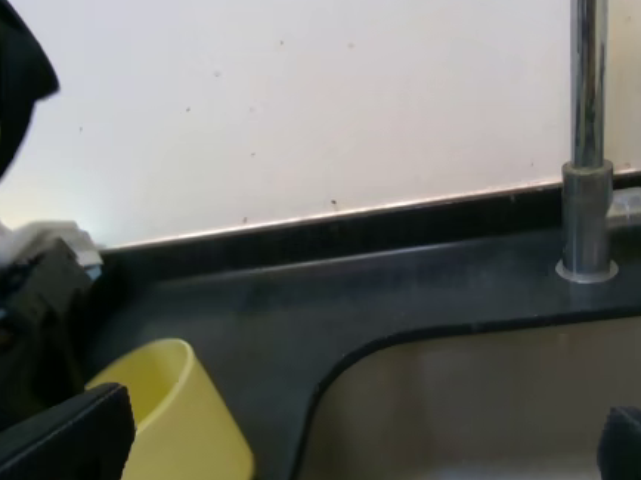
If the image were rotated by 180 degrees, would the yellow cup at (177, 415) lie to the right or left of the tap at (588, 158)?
right
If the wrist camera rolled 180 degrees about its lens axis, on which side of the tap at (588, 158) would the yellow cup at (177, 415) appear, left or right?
right
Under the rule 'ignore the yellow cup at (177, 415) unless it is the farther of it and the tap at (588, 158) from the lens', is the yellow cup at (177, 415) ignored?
yes
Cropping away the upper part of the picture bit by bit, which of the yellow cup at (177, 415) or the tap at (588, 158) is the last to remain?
the yellow cup
